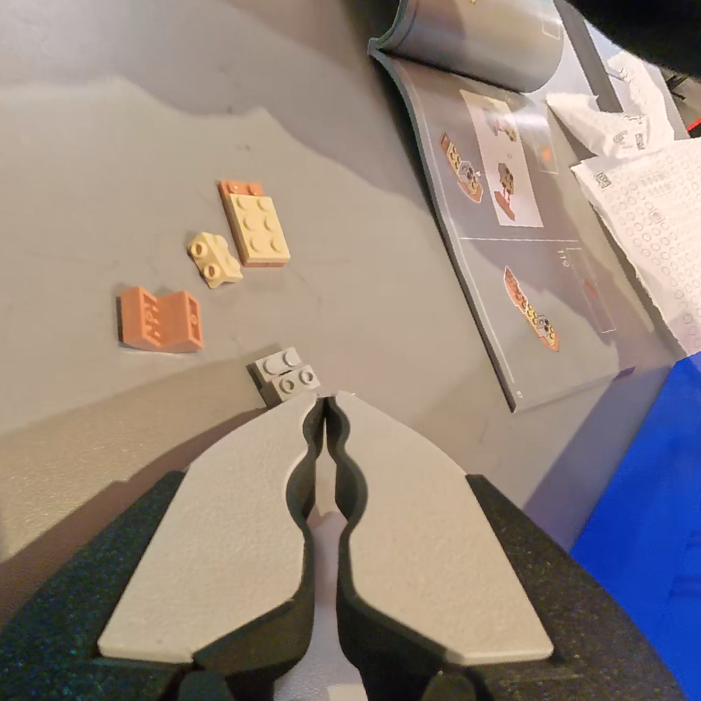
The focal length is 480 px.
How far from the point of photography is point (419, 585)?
0.224 feet

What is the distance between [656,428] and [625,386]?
0.118 feet

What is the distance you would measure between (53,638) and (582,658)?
0.235ft

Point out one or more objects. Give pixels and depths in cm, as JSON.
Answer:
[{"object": "brown plate", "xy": [242, 189], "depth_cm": 18.0}, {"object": "open instruction booklet", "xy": [515, 246], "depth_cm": 27.1}, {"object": "cream two-stud bracket", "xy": [213, 259], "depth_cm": 15.8}, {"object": "grey studded bracket", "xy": [285, 382], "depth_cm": 14.9}]

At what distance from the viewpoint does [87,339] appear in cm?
13.0

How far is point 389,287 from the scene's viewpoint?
0.208m

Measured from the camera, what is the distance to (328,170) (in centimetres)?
21.6

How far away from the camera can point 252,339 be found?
15.9cm

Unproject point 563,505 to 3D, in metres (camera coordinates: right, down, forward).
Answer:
(0.097, 0.074, 0.213)

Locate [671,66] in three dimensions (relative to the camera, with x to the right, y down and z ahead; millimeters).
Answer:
(120, -102, 208)

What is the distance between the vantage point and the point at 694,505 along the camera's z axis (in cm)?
17.8

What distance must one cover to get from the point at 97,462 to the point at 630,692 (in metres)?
0.120

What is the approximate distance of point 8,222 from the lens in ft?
0.435

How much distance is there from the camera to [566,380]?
0.822 feet
